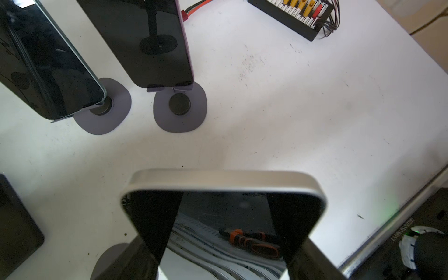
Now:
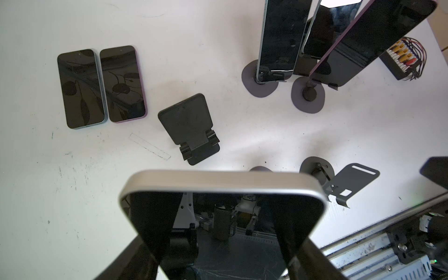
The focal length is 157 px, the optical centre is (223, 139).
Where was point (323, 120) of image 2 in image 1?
[210, 135]
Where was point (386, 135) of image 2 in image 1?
[313, 125]
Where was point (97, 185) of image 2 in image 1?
out of view
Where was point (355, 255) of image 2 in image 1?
out of view
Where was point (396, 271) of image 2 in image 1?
out of view
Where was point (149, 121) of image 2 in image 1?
out of view
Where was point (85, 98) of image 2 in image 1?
out of view
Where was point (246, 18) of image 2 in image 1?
[74, 29]
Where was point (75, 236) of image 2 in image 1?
out of view
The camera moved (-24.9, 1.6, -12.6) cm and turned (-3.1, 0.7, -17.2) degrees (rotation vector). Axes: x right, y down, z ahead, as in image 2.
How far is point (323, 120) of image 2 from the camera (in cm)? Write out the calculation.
Match in image 1: (210, 135)
Lens distortion: small
Corrected for the turn = (210, 135) rotated by (3.1, -0.7, 17.2) degrees = (211, 123)
Shift in x = 211 - 323 = -112 px
Pixels from centre = 211 - 223 = -12 px
Depth = (focal length · move right - pixels from centre · move ahead) / shift = (157 · (-24.9) - (-12) · (-12.6)) / (-112) = (-3909.3 - 151.2) / (-112) = -4060.5 / (-112) = 36.3 cm
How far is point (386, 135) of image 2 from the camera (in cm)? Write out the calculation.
Match in image 1: (313, 125)
Lens distortion: small
Corrected for the turn = (313, 125) rotated by (3.1, -0.7, 17.2) degrees = (312, 144)
Shift in x = 312 - 386 = -74 px
Pixels from centre = 312 - 223 = 89 px
Depth = (focal length · move right - pixels from centre · move ahead) / shift = (157 · (-24.9) - 89 · (-12.6)) / (-74) = (-3909.3 - (-1121.4)) / (-74) = -2787.9 / (-74) = 37.7 cm
